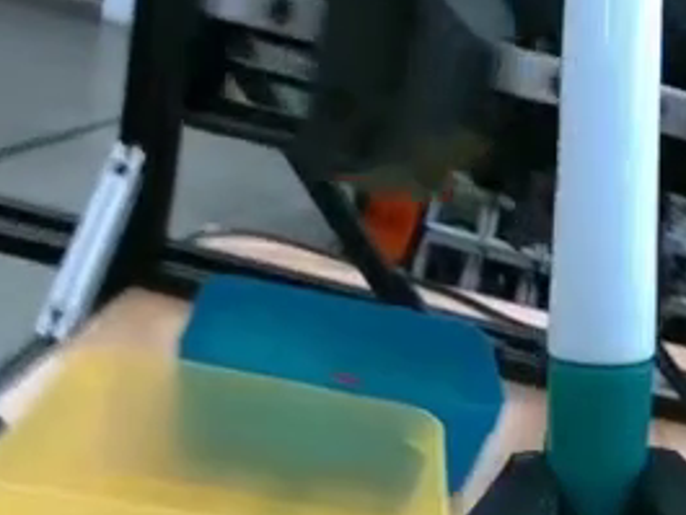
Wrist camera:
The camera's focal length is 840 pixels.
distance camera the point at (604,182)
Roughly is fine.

76 millimeters

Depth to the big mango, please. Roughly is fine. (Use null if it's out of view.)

null

